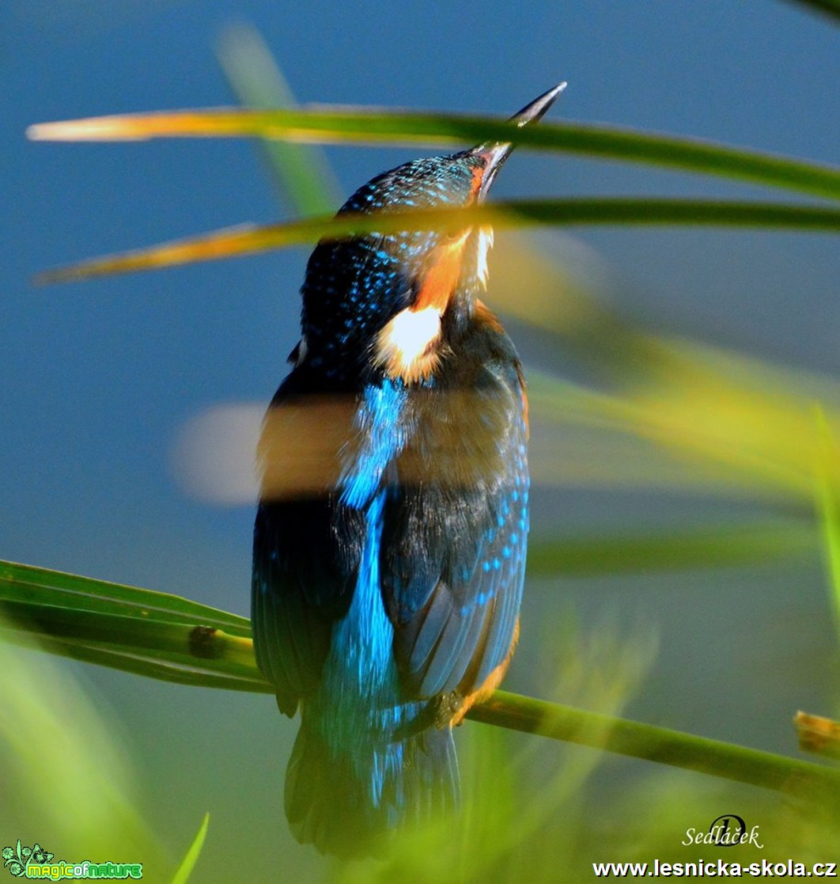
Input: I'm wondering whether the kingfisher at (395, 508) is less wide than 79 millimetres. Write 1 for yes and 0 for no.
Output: 1
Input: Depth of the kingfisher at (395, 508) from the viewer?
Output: 285 millimetres.
